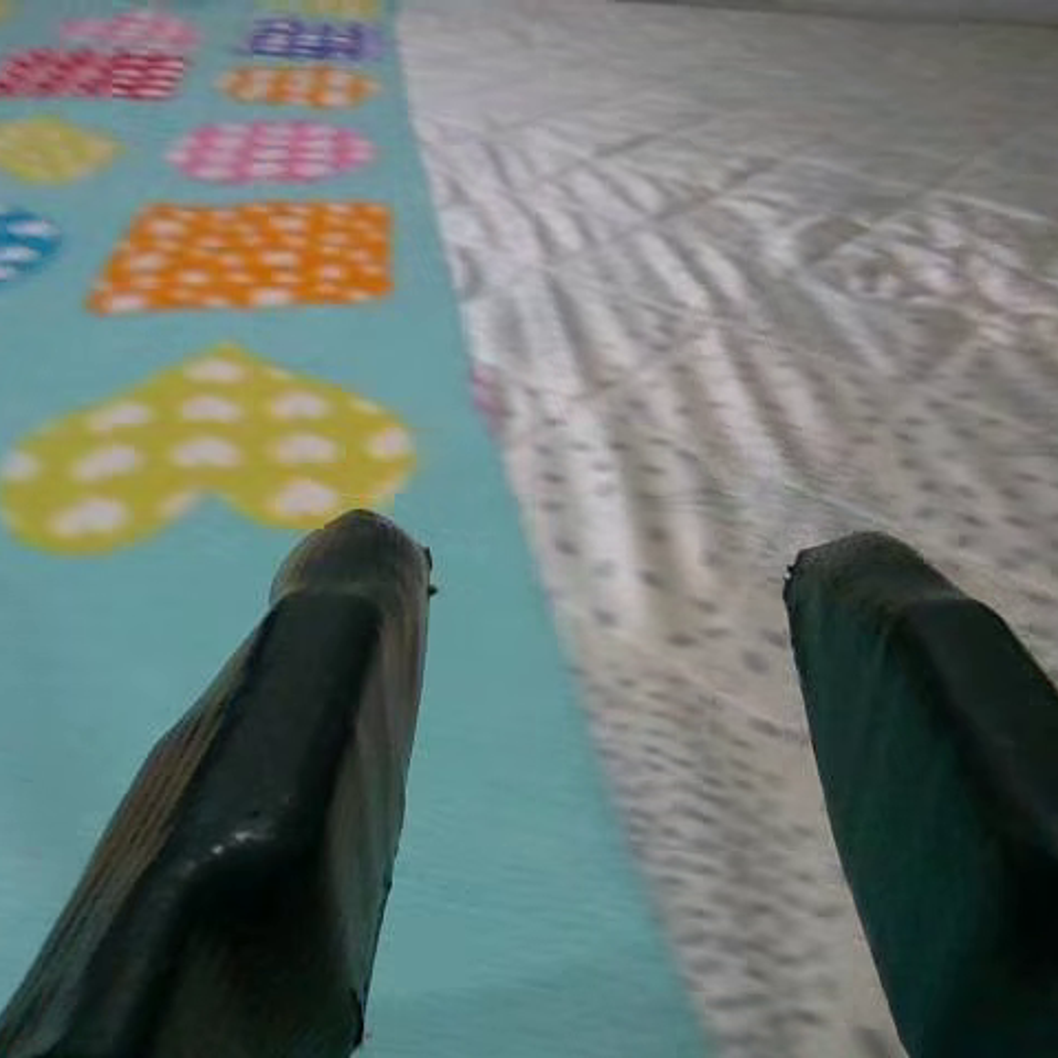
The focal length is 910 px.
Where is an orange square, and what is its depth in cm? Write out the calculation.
Position in the image: (258, 254)
Edges: (109, 261), (389, 249)
Span in pixels = √((389 - 109)² + (261 - 249)²) = 280 px
Physical span ≈ 13.4 cm
Depth = focal length × physical span / span in pixels = 910 × 13.4 / 280 = 43.5 cm
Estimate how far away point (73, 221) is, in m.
0.471
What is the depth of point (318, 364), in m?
0.362
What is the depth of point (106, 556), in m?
0.261
